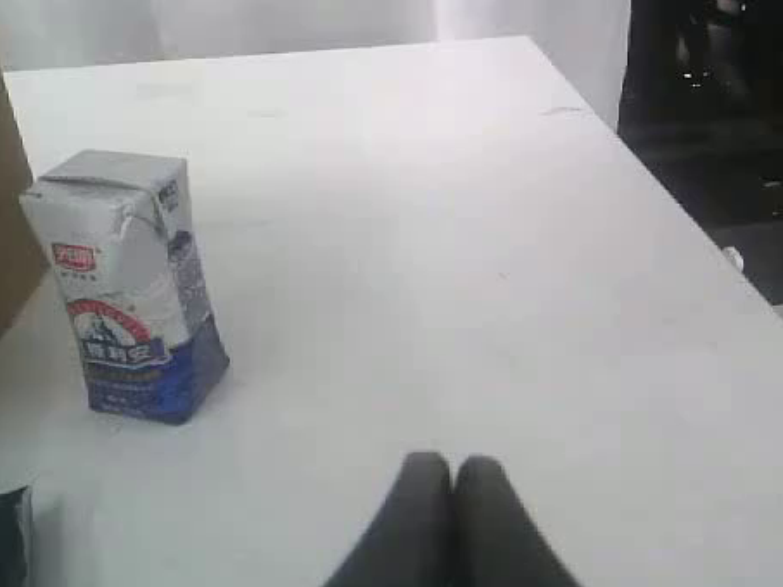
**Say the depth of the nearby small white-blue carton seen at (128, 284). (Unit: cm)**
31.5

**Length of the nearby small white-blue carton seen at (128, 284) (longest side), in cm?**
11.0

